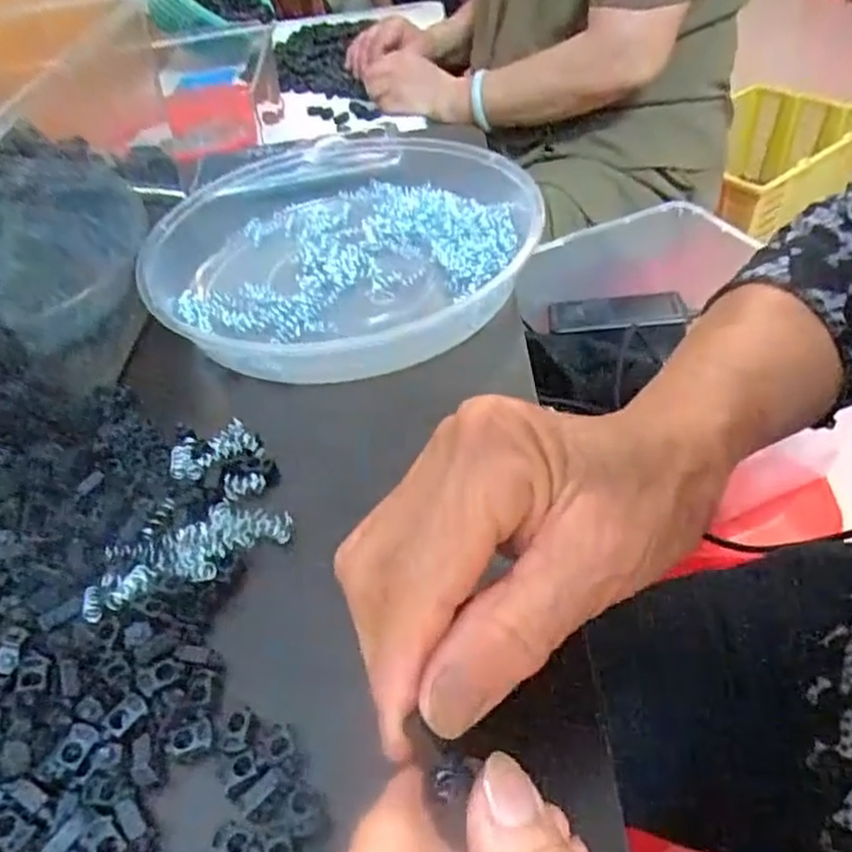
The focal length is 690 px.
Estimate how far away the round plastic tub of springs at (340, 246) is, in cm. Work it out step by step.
Edges: (136, 259), (540, 241)
Actual size ≈ 26.1 cm
Size in pixels = √((540 - 136)² + (259 - 241)²) = 404 px
Distance from the camera = focal length · actual size / size in pixels = 690 · 26.1 / 404 = 44.6 cm
